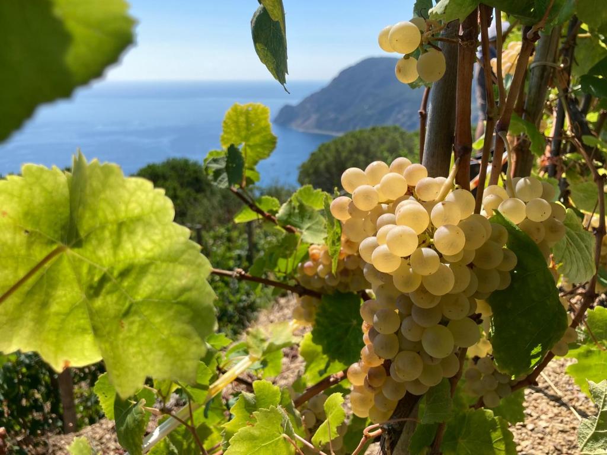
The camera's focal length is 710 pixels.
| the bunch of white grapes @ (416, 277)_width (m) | 0.112 |
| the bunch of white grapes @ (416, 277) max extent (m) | 0.199 |
